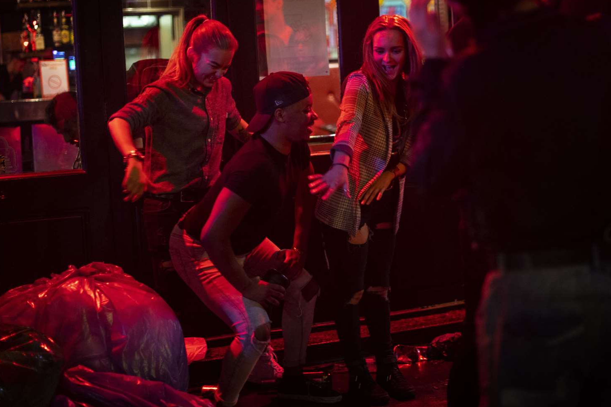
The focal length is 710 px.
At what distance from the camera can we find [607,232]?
69.9 inches

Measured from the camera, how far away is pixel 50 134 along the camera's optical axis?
4736mm

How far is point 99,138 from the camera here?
4651mm

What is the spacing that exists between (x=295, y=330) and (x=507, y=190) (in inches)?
94.3

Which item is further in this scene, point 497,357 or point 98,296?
point 98,296

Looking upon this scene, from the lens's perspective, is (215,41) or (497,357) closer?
(497,357)

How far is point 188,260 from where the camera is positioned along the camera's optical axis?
369 centimetres

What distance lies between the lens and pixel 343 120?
3908 mm

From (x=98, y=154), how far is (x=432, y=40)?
10.1ft

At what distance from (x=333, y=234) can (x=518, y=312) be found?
7.45 ft

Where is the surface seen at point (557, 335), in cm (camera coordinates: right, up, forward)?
(61, -32, 174)

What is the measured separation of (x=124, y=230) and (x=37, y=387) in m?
1.75

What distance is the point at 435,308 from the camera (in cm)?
534

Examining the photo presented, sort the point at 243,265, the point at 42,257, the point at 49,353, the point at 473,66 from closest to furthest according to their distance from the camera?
the point at 473,66
the point at 49,353
the point at 243,265
the point at 42,257

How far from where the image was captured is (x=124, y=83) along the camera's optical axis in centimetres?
464

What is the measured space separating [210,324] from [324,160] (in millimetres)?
1396

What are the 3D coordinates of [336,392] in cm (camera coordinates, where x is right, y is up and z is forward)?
(17, -108, 408)

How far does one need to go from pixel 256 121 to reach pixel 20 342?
154 cm

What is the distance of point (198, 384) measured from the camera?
4.41m

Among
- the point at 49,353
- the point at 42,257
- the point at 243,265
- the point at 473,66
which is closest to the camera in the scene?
the point at 473,66

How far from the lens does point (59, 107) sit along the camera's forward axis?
478cm

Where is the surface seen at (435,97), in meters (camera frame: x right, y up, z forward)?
(0.35, 0.29, 1.94)

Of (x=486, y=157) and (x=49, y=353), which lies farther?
(x=49, y=353)
